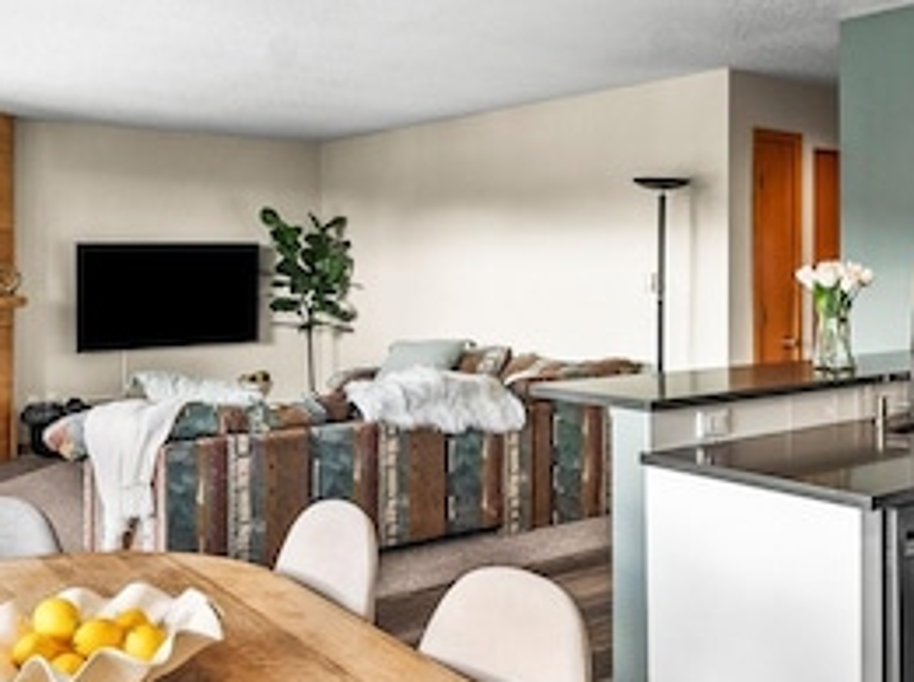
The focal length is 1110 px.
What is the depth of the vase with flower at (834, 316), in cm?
350.0
